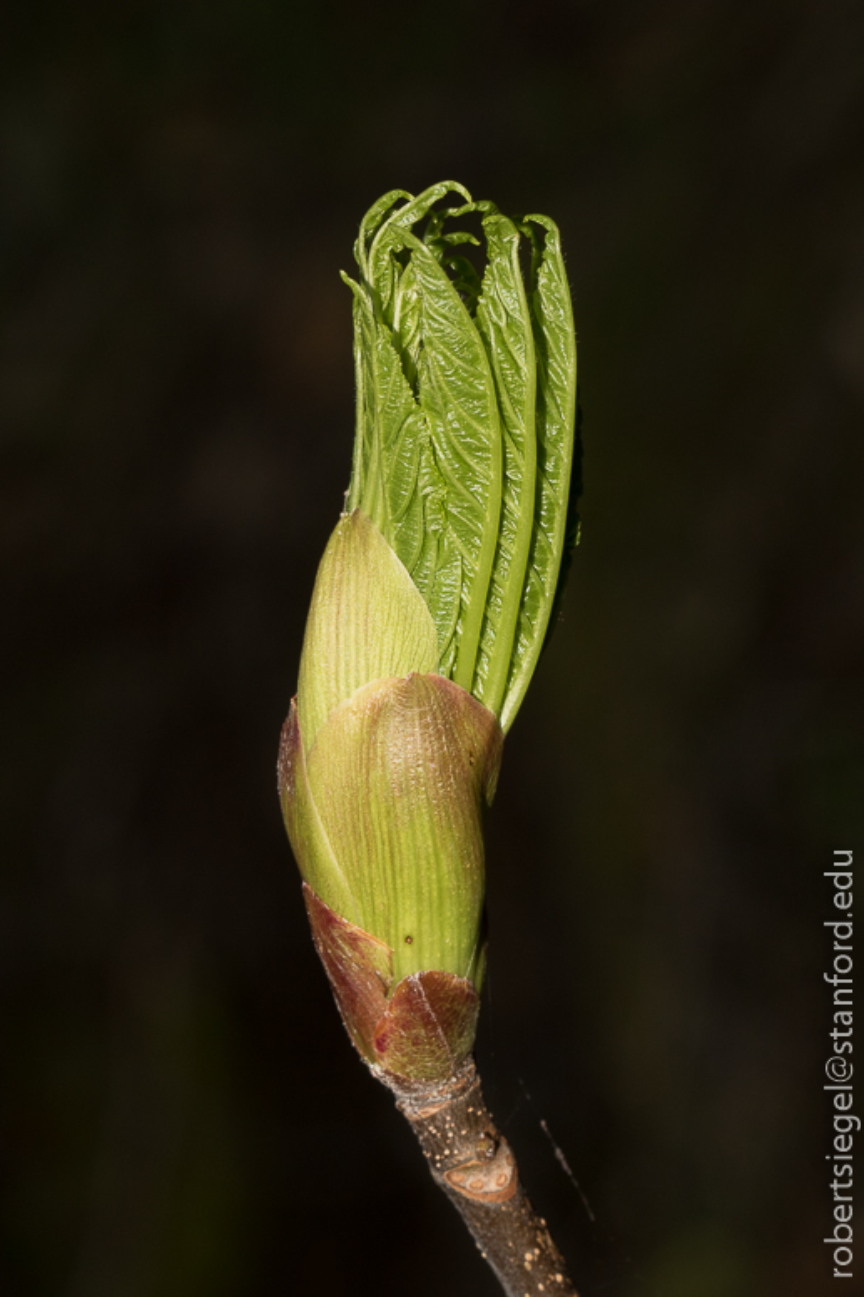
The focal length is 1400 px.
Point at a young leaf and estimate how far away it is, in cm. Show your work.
Pixel: (550, 452)
Edges: (505, 727), (555, 226)
Size in the image = √((555 - 505)² + (727 - 226)²) = 503 px
Real size ≈ 3.0 cm
Distance from the camera = focal length · real size / size in the image = 1400 · 3.0 / 503 = 8.3 cm
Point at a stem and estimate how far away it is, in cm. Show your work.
Pixel: (483, 1182)
Edges: (426, 1085), (547, 1296)
Size in the image = √((547 - 426)² + (1296 - 1085)²) = 243 px
Real size ≈ 1.4 cm
Distance from the camera = focal length · real size / size in the image = 1400 · 1.4 / 243 = 8.1 cm
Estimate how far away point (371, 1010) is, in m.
0.082
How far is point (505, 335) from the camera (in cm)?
8.3
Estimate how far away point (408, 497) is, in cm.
8.4
